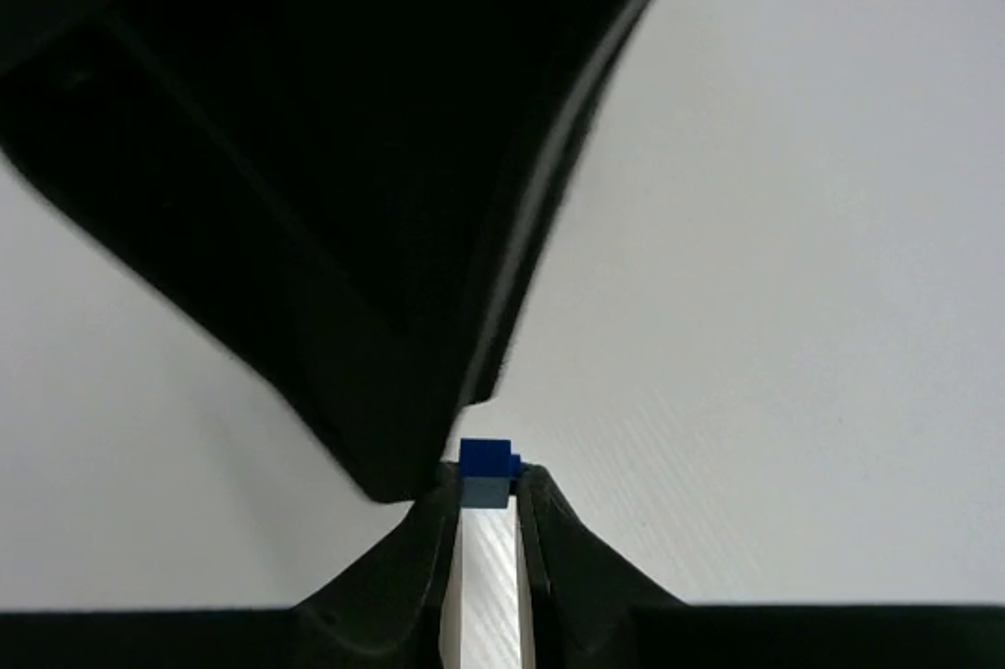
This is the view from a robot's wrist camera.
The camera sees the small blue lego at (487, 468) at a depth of 13 centimetres.
